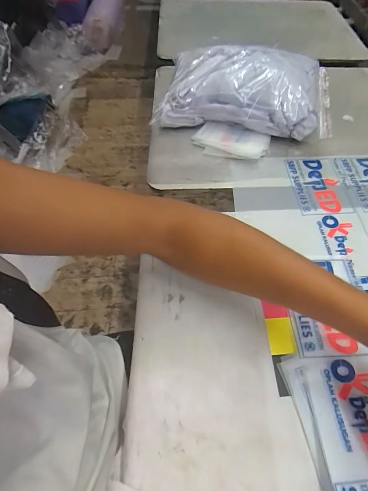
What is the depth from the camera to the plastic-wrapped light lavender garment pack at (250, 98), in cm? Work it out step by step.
Edges: (153, 114), (329, 131)
Real span across the view ≈ 33.3 cm
Span in the image = √((329 - 153)² + (131 - 114)²) = 177 px
Focal length ≈ 300 px
Distance from the camera = focal length × real span / span in the image = 300 × 33.3 / 177 = 56.4 cm
